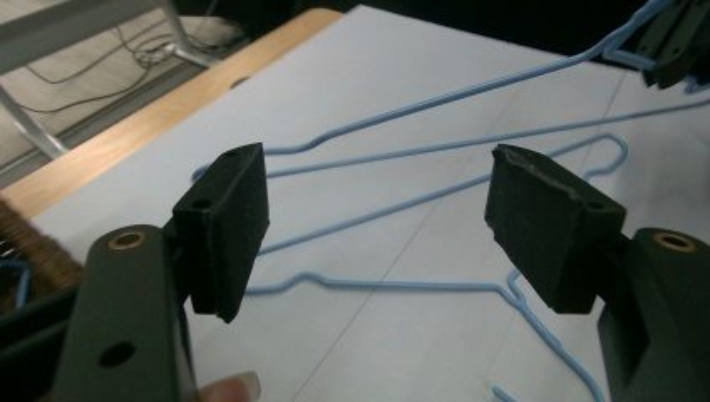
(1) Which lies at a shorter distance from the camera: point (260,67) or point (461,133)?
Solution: point (461,133)
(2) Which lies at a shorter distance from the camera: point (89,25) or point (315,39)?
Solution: point (315,39)
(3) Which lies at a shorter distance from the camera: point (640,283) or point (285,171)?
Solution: point (640,283)
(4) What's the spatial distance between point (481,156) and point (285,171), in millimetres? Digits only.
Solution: 192
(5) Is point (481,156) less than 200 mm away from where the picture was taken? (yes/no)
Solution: No
